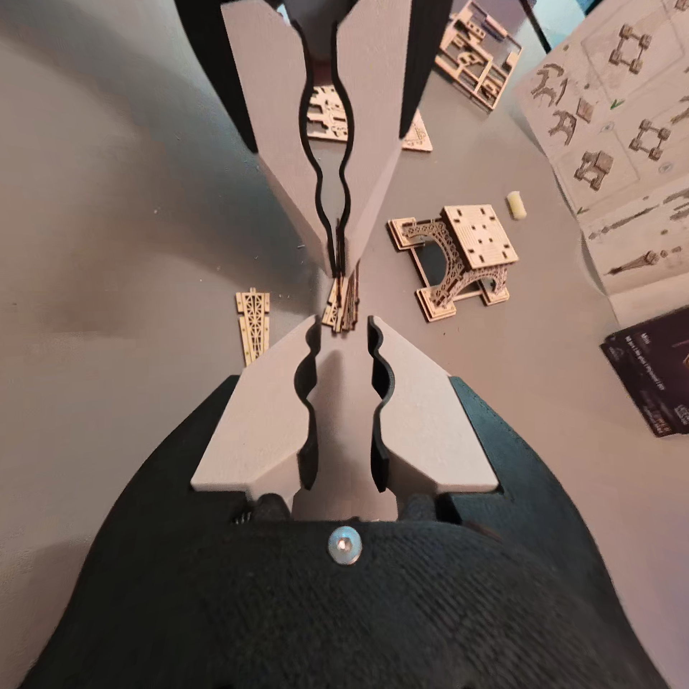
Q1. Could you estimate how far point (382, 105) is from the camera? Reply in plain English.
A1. Approximately 10.8 cm.

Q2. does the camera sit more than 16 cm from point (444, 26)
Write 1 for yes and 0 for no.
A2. 0

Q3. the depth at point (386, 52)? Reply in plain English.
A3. Estimated at 10.0 cm.

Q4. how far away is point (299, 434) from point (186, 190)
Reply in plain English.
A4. roughly 18.0 cm

